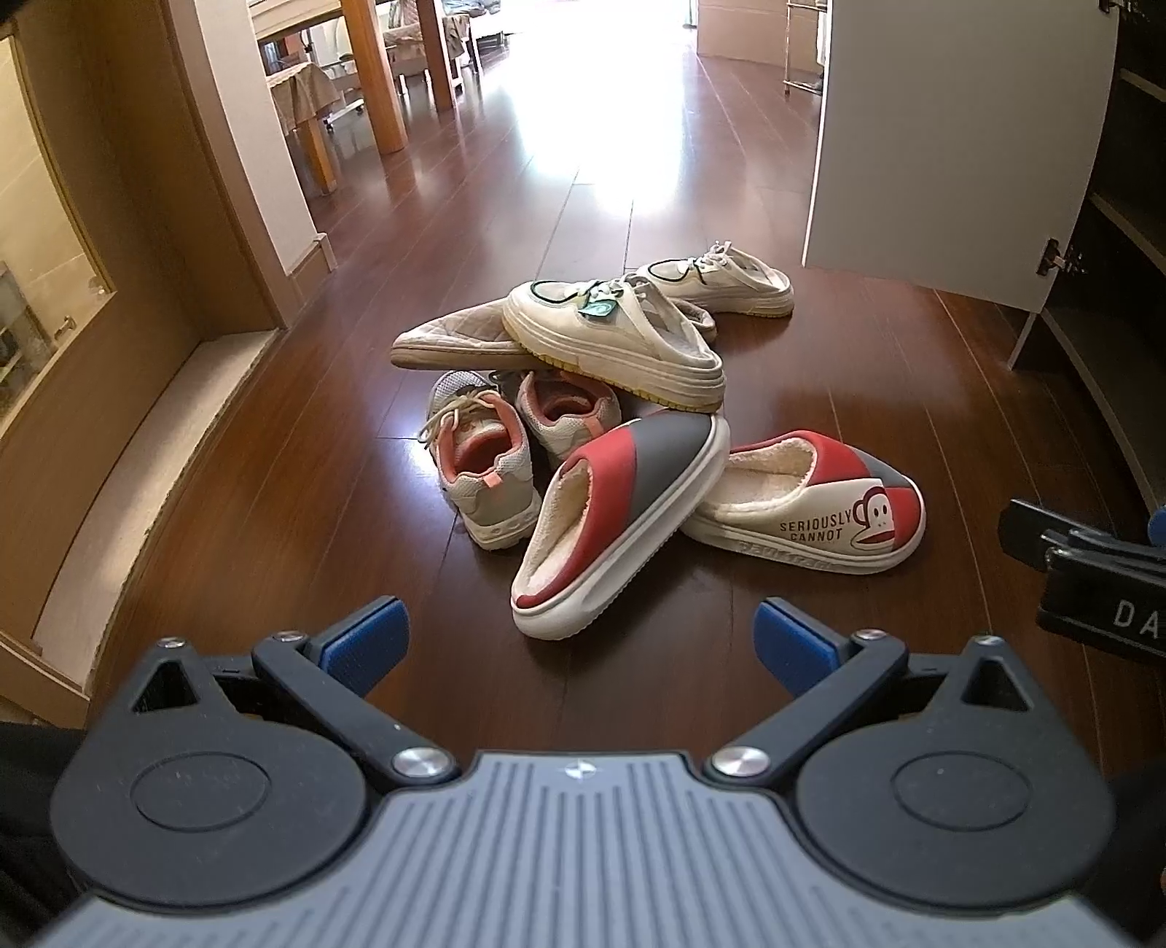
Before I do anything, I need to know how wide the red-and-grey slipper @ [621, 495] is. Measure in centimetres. 10.8cm
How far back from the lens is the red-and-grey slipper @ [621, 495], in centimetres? 42.2cm
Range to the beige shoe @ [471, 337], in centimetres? 56.3cm
